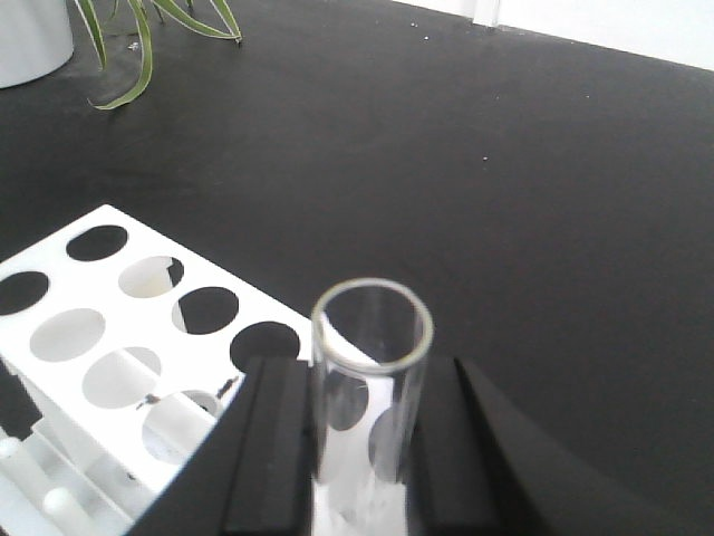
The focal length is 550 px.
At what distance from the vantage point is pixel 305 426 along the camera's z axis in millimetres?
94

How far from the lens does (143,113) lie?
0.513 meters

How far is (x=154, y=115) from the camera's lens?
0.510 metres

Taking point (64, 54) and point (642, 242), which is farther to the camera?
point (64, 54)

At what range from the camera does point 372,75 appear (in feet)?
1.923

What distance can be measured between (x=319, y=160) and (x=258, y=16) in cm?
35.2

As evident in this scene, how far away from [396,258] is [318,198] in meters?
0.087

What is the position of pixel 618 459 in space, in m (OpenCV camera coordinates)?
(0.124, 0.099, 0.264)

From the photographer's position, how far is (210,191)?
42.1cm

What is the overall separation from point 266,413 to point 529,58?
2.035ft

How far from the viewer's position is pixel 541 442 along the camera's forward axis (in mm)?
82

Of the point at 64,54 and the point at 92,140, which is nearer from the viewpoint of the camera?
the point at 92,140

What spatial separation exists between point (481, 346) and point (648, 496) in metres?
0.104

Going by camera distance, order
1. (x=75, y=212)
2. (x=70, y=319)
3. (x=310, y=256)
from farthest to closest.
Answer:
(x=75, y=212) → (x=310, y=256) → (x=70, y=319)

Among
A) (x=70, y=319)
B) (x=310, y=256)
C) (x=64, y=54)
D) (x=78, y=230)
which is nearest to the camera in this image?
(x=70, y=319)

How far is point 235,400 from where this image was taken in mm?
97

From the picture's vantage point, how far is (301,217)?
0.399 meters

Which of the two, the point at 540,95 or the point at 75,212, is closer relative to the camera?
the point at 75,212

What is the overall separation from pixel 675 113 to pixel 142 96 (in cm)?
51.2

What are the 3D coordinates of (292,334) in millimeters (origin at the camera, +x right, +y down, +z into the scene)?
(-23, 30, 198)

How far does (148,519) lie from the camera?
0.070 m

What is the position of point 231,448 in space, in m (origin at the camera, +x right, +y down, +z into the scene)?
(-0.019, 0.030, 0.085)

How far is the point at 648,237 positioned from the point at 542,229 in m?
0.072
